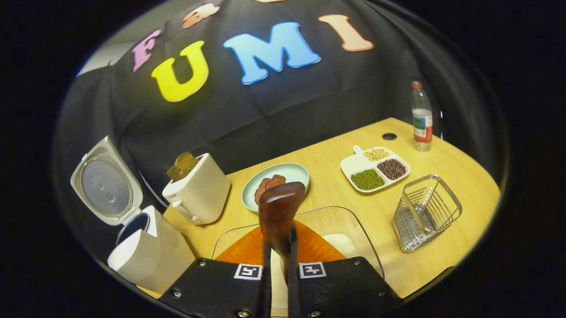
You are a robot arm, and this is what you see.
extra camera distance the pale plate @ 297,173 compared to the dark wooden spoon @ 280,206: 0.376 m
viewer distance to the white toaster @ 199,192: 0.350 m
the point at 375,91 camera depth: 0.513 m
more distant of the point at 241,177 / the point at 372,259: the point at 241,177
